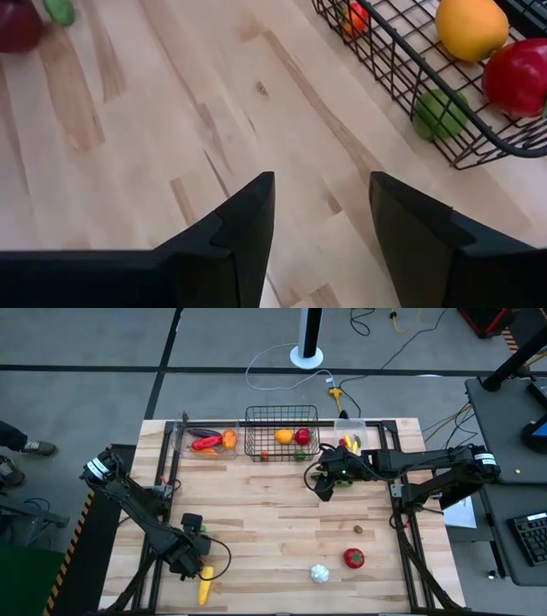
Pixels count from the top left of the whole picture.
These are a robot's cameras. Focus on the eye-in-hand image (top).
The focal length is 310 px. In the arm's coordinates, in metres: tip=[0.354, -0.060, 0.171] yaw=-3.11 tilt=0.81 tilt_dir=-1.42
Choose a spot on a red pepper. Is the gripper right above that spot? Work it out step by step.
Red pepper: pixel (529, 72)
Where the gripper would land: (337, 242)
Offset right in the image ≈ 0.164 m
Offset up in the image ≈ 0.125 m
Image right, in the arm's axes = (cos(yaw), sin(yaw)) = (cos(-3.11), sin(-3.11)) = (-1.000, -0.032)
Image up, in the arm's axes = (-sin(yaw), cos(yaw)) = (0.032, -1.000)
Move = offset right × image right + offset up × image up = 0.164 × (-1.000, -0.032) + 0.125 × (0.032, -1.000) = (-0.160, -0.130) m
Target = tip + move = (0.354, -0.060) + (-0.160, -0.130) = (0.194, -0.190) m
Distance to move = √((-0.160)² + (-0.130)²) = 0.206 m
Lined up (within 0.02 m)? 0.206 ≥ 0.02, so no
